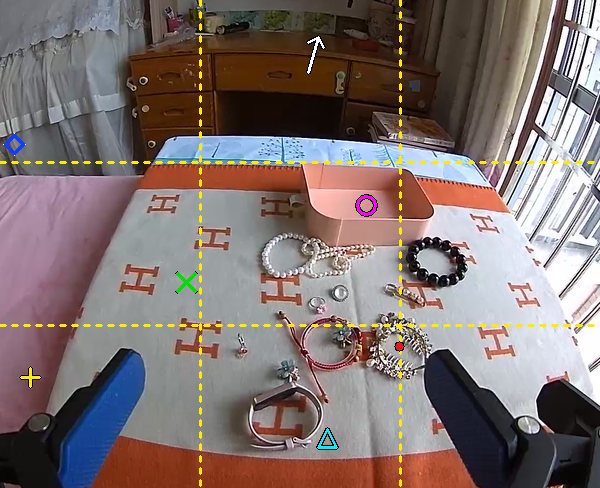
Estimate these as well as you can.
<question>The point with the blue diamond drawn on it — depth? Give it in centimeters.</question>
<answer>106 cm</answer>
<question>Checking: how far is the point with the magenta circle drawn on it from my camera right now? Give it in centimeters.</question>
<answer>50 cm</answer>
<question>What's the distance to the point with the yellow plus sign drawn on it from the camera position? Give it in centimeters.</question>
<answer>36 cm</answer>
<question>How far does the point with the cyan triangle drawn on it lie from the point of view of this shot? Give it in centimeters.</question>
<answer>26 cm</answer>
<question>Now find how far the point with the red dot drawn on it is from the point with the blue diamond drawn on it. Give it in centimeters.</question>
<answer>170 cm</answer>
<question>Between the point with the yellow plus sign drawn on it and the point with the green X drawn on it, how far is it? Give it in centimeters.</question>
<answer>33 cm</answer>
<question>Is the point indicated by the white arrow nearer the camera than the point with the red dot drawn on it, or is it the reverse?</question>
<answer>The point with the red dot drawn on it</answer>
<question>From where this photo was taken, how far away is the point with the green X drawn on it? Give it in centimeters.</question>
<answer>38 cm</answer>
